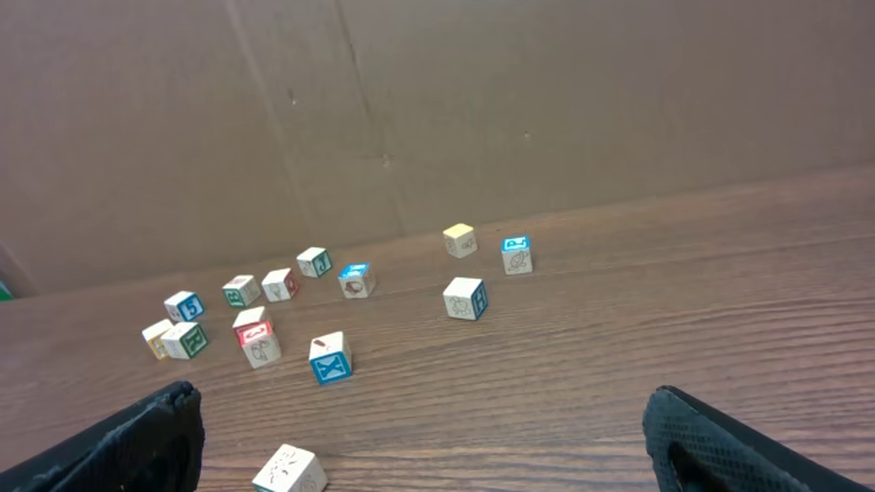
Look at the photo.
Q: Gripper needs to face the skewed numbered cube @ (x=302, y=470). What's the shift across and up/down?
A. 8.5 cm left; 17.9 cm up B. 8.5 cm right; 17.9 cm down C. 8.5 cm right; 17.9 cm up D. 8.5 cm left; 17.9 cm down
A: D
Q: Is the blue-mark cube @ (x=330, y=347) sitting left or right of the fingertips?
A. left B. right
A: A
